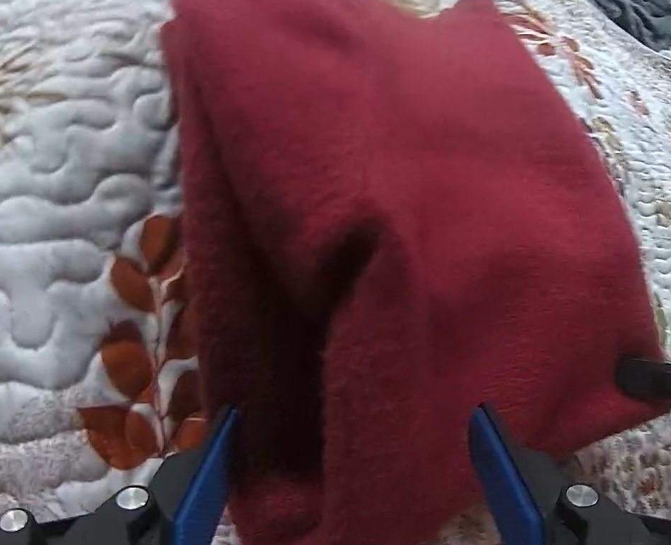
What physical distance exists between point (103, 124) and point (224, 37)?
67mm

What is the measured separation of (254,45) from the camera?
0.134 m

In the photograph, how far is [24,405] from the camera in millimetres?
110

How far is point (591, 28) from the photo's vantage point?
0.535m

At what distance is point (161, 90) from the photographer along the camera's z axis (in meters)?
0.179

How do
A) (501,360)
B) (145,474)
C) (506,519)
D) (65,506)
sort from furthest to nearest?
1. (501,360)
2. (145,474)
3. (65,506)
4. (506,519)

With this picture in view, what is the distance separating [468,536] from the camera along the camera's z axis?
6.63 inches

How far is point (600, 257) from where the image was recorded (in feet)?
0.614

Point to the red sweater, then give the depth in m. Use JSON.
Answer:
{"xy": [393, 212], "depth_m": 0.117}

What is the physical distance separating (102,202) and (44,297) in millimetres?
43

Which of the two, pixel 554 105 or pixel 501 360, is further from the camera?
pixel 554 105

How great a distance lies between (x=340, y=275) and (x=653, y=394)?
185 mm

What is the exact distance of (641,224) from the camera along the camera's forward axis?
0.359m

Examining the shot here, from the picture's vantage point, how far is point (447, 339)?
0.493 ft

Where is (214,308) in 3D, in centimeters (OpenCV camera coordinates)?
(-3.5, 1.0, 12.3)

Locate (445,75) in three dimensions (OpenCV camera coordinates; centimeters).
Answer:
(5.5, -10.1, 20.3)

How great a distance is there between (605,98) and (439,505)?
514mm

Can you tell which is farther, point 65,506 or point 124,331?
point 124,331
